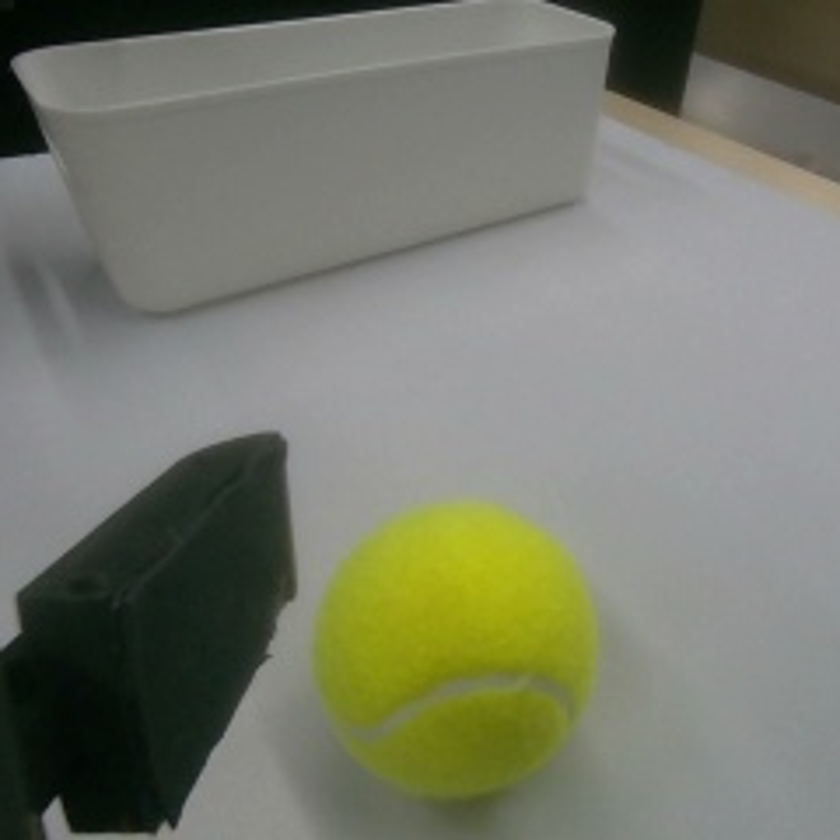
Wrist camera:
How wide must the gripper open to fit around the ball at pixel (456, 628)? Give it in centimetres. 6.1cm
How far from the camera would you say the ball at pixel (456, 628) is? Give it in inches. 5.9in
